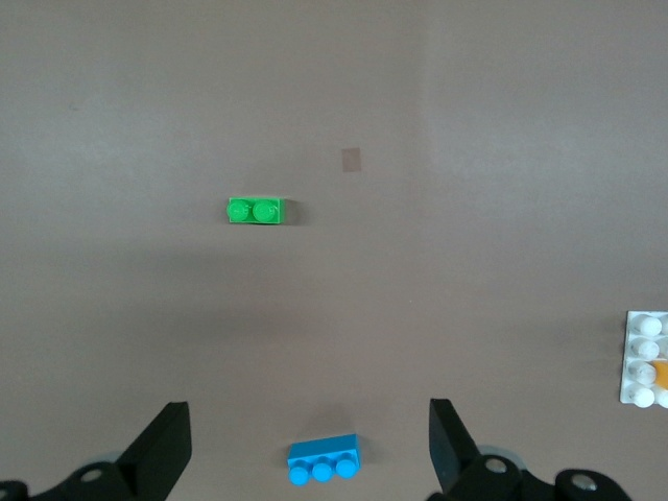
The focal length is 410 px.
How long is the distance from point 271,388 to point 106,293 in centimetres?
26.7

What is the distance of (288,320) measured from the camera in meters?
0.555

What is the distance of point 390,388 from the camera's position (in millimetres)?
559

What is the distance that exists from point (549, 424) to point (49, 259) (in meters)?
0.732

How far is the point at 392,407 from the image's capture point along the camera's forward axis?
0.562 meters

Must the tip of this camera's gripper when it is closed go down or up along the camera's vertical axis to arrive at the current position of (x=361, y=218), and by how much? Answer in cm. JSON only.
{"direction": "up", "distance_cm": 11.0}

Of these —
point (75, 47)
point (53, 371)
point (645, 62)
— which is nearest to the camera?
point (645, 62)

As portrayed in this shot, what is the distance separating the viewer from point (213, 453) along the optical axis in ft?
1.920

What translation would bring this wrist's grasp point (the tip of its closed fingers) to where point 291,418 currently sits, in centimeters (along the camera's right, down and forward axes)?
(-5.4, 16.9, 40.8)

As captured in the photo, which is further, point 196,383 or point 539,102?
point 196,383

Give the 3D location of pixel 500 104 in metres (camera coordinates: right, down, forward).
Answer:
(0.205, -0.189, 0.505)

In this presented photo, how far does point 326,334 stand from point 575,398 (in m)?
0.351

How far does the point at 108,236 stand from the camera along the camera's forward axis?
21.75 inches

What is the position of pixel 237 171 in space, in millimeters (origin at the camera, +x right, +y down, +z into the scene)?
(-132, -110, 533)

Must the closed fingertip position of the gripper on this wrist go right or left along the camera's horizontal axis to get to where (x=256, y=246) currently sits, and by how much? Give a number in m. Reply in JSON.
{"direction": "left", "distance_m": 0.099}

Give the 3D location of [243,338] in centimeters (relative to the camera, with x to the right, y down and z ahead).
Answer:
(-13.0, 11.6, 56.1)

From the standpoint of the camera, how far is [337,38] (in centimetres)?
50.5

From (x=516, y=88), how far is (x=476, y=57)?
0.062 m

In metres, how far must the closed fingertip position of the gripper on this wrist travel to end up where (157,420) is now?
0.063

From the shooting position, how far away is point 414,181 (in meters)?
0.522

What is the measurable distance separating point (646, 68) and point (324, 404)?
59.5 centimetres

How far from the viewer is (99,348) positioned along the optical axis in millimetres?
574

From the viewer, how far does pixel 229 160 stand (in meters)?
0.531

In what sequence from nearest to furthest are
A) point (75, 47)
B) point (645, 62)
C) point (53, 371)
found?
point (645, 62) → point (75, 47) → point (53, 371)

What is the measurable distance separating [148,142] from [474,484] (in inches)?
21.99

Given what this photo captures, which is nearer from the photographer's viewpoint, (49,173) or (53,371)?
(49,173)
